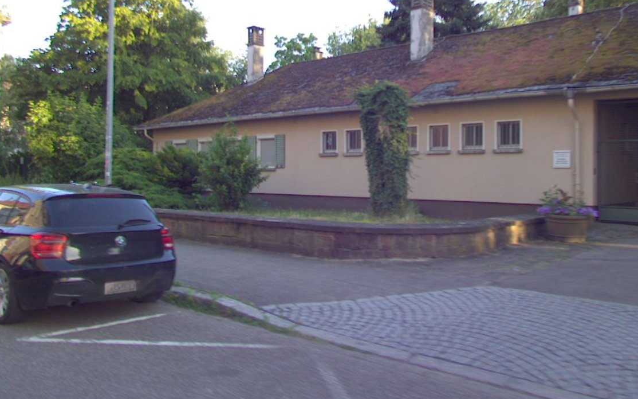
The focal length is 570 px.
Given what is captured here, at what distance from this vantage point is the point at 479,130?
15.4m

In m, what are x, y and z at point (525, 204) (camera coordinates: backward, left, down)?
(-14.68, -5.38, 0.13)

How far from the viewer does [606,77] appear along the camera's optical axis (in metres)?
12.8

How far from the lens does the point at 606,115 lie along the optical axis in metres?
13.9

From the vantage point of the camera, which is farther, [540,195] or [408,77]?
[408,77]

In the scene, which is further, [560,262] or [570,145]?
[570,145]

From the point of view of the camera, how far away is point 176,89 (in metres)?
32.2

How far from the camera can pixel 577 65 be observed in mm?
14022

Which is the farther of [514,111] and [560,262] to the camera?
[514,111]

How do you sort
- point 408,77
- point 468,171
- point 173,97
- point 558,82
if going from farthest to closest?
1. point 173,97
2. point 408,77
3. point 468,171
4. point 558,82

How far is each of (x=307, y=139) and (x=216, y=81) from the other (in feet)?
47.1

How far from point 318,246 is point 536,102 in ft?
27.0

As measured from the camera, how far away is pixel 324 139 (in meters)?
19.5

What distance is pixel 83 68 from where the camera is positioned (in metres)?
31.5

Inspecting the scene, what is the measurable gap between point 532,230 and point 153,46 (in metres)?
25.0

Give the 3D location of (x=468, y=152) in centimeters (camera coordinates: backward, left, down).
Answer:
(-1563, -417, -127)

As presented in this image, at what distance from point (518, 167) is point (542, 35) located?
5075mm

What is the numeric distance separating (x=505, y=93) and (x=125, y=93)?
86.6 ft

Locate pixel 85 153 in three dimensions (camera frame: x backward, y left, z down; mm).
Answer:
(-21800, 8733, -1705)

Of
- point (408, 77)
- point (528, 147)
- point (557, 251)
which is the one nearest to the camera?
point (557, 251)

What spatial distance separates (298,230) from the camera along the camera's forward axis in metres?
9.41

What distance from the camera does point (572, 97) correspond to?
13060 mm

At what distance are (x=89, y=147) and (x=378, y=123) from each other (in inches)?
498
